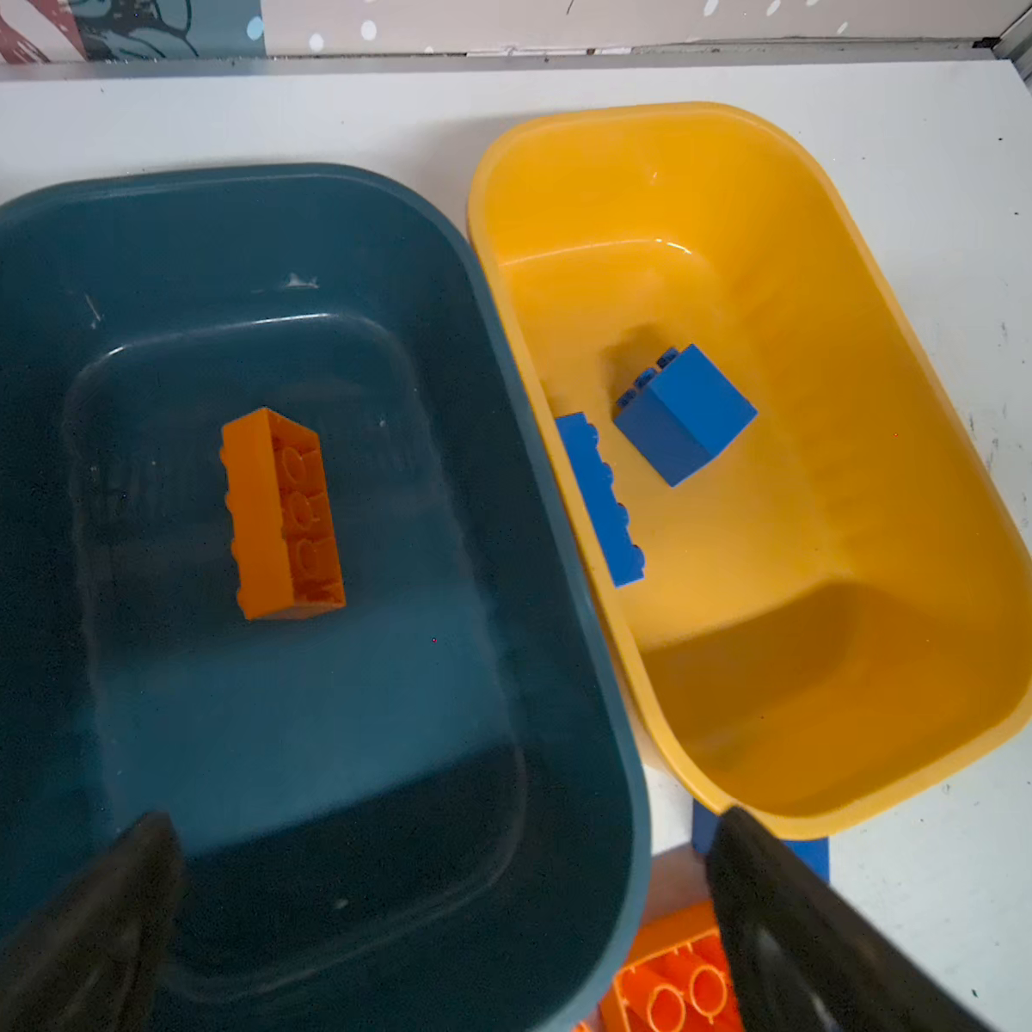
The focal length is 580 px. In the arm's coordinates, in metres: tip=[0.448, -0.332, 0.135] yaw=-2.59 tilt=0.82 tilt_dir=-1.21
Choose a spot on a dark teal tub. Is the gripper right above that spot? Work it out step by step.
Dark teal tub: at (548, 500)
Where the gripper would land: (366, 774)
Error right in the image ~ 0.045 m
Error up in the image ~ 0.075 m
Image right, in the arm's axes = (cos(yaw), sin(yaw)) = (cos(-2.59), sin(-2.59)) = (-0.852, -0.524)
Image up, in the arm's axes = (-sin(yaw), cos(yaw)) = (0.524, -0.852)
Move = error right * image right + error up * image up = 0.045 * (-0.852, -0.524) + 0.075 * (0.524, -0.852) = (0.001, -0.087) m
Target = tip + move = (0.448, -0.332) + (0.001, -0.087) = (0.449, -0.419) m
Length of the move = sqrt(0.001**2 + (-0.087)**2) = 0.087 m
Lined up (within 0.02 m)? 0.087 >= 0.02, so no
